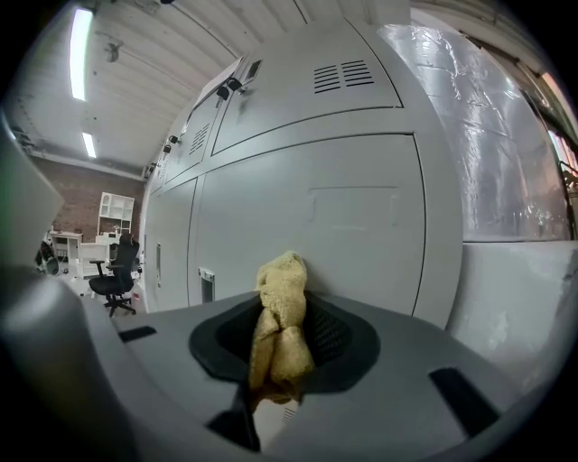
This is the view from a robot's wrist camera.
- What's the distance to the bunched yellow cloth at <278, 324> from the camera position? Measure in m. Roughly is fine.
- 0.08 metres
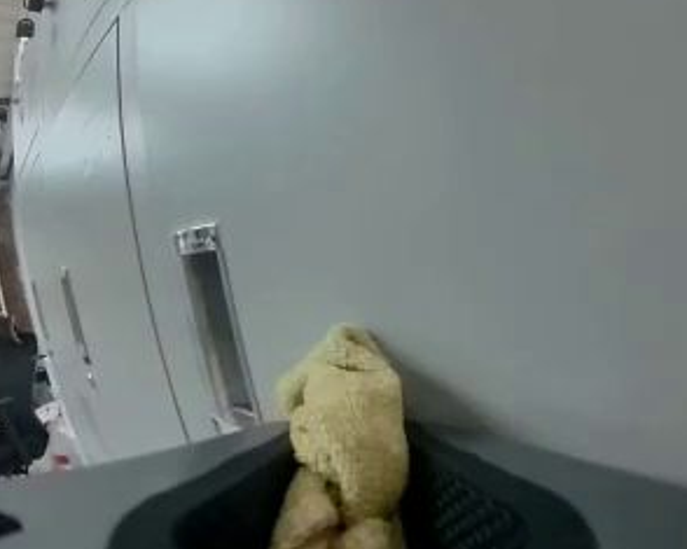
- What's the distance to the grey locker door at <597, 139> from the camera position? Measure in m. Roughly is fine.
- 0.06 metres
